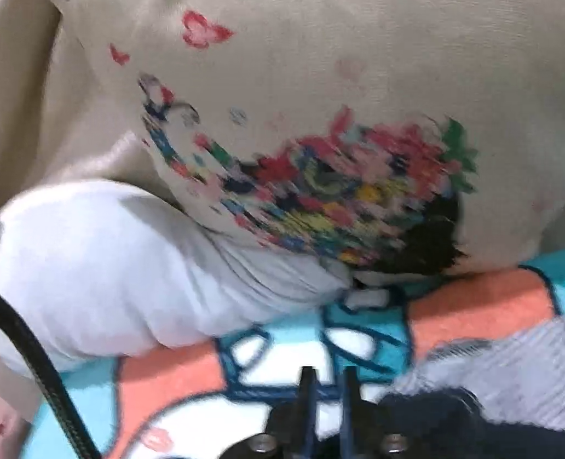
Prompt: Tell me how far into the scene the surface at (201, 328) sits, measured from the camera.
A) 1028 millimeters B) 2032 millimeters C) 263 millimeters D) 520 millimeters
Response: C

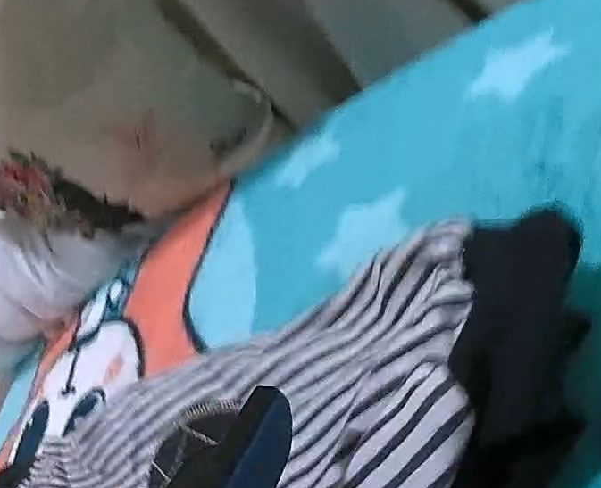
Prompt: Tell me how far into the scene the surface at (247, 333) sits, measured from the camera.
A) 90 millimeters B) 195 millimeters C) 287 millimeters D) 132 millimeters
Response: C

